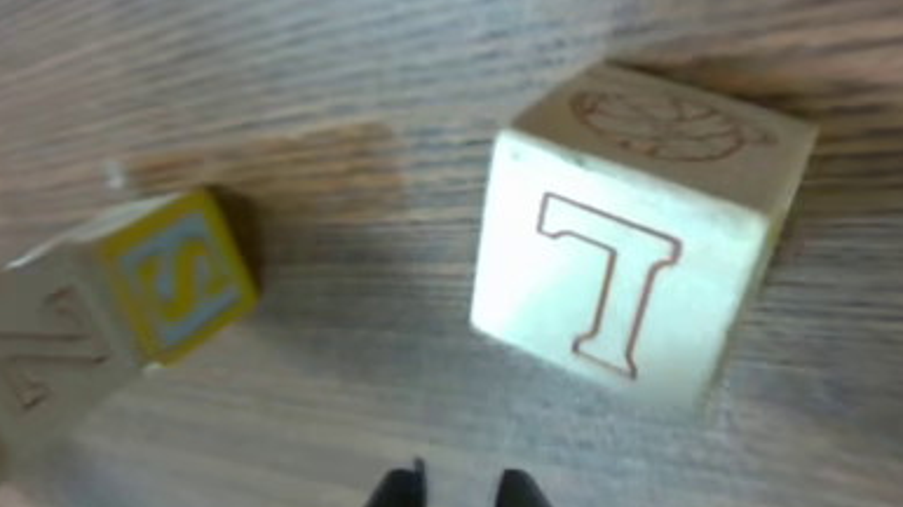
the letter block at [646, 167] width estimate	3.2 cm
